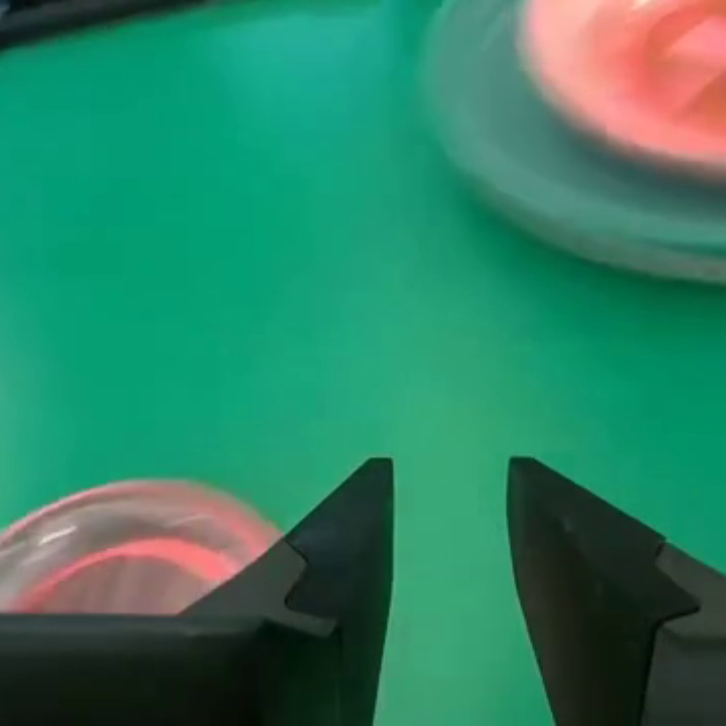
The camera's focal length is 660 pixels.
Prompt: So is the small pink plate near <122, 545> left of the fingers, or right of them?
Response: left

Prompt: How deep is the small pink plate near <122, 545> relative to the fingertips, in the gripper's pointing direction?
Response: About 0.090 metres.

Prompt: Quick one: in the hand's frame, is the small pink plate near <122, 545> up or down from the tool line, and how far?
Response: Down: 0.076 metres.

